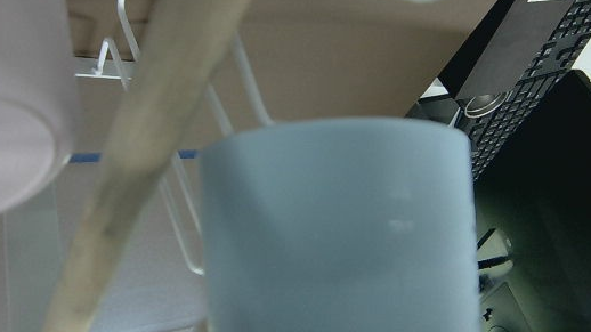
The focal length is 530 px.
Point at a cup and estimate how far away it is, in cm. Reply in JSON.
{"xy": [341, 242], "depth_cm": 9.9}
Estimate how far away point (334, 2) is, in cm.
33.9
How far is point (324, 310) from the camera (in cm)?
9.8
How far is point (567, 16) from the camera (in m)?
0.61
